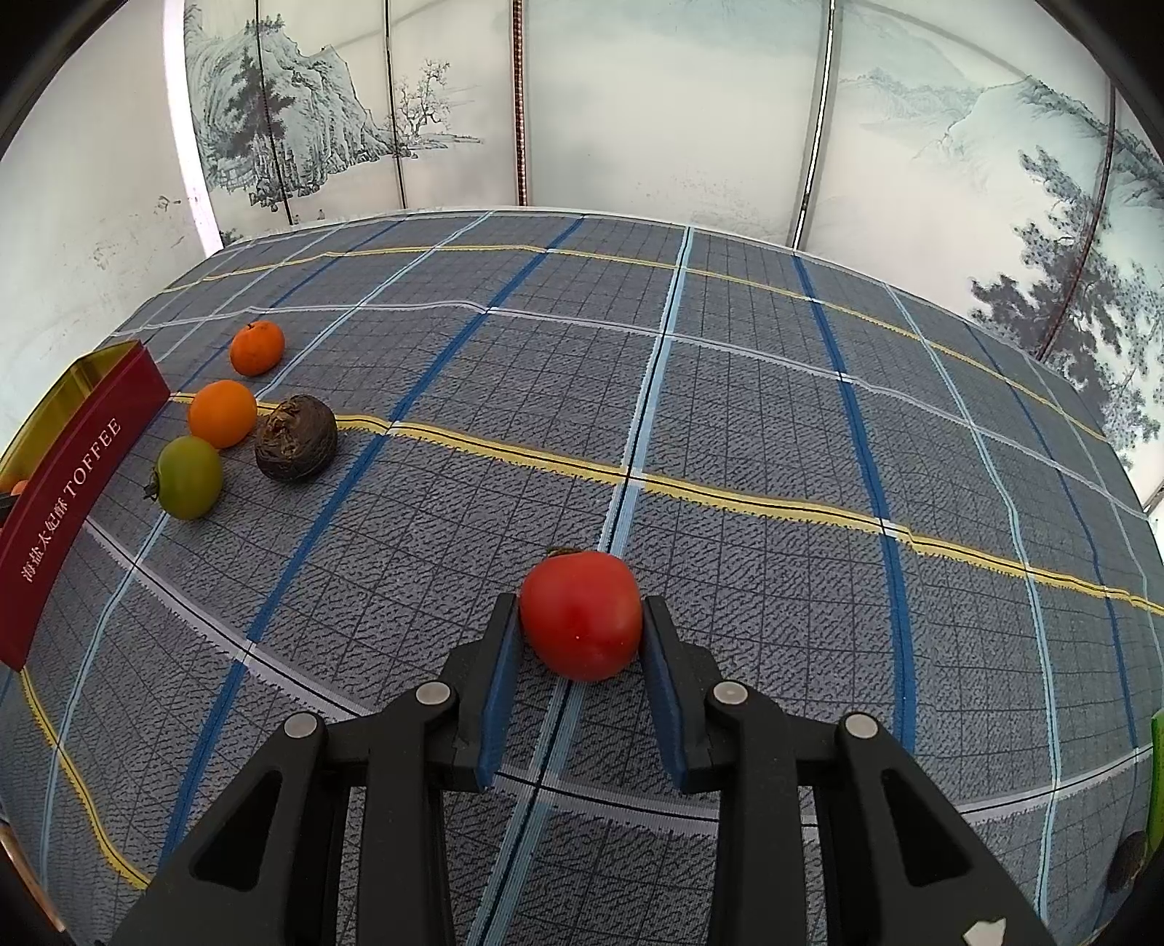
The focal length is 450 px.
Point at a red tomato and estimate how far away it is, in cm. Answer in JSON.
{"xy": [580, 613], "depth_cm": 10.0}
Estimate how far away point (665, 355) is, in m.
0.215
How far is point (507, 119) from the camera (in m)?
0.591
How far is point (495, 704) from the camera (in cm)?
7.8
